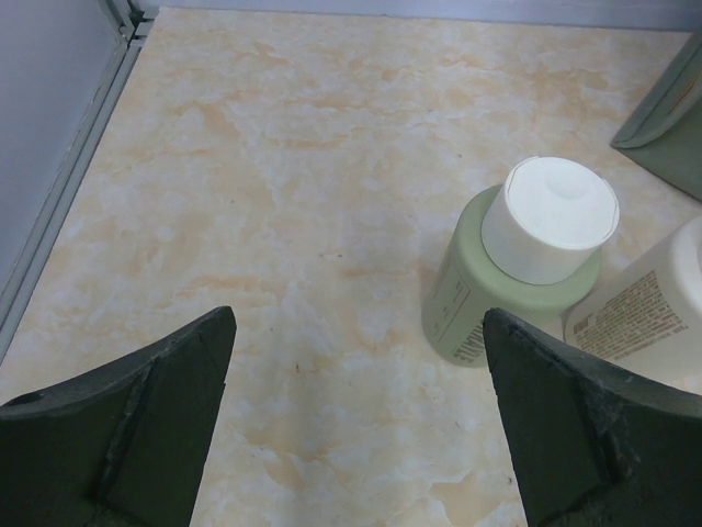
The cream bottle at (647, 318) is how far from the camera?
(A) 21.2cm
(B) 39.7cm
(A)
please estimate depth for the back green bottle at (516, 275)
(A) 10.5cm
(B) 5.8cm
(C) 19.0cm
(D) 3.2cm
(C)
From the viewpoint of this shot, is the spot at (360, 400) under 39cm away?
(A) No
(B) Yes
(B)
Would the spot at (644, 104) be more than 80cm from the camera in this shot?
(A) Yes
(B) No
(B)
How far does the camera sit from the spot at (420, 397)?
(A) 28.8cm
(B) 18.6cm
(A)
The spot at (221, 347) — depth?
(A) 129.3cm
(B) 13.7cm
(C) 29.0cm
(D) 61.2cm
(B)
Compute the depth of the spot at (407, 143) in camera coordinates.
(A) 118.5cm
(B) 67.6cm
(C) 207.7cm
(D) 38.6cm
(D)
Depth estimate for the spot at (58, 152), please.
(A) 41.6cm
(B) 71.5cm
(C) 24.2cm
(A)
